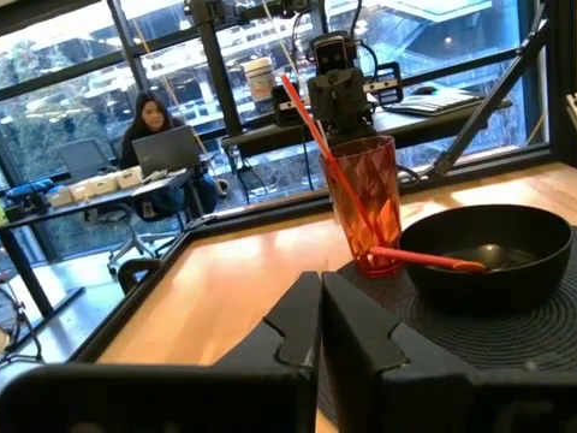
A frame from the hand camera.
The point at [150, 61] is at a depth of 3.02 m.
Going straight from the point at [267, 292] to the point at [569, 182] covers 0.49 m.
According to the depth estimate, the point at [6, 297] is 2.23 m from the camera.
